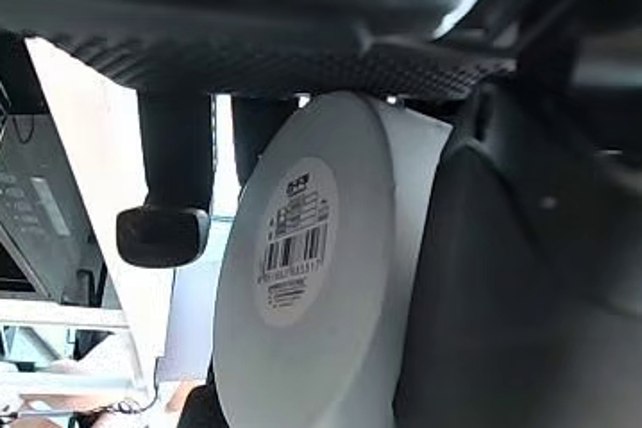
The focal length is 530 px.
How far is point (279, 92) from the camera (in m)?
0.100
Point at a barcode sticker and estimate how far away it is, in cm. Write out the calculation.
Position in the image: (295, 251)
Endpoints: (284, 324), (309, 158)
Size in pixels = sqrt((309 - 284)^2 + (324 - 158)^2) = 168 px
True size ≈ 3.0 cm
Depth = focal length * true size / size in pixels = 530 * 3.0 / 168 = 9.5 cm
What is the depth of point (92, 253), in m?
0.634
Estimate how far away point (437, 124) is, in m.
0.083
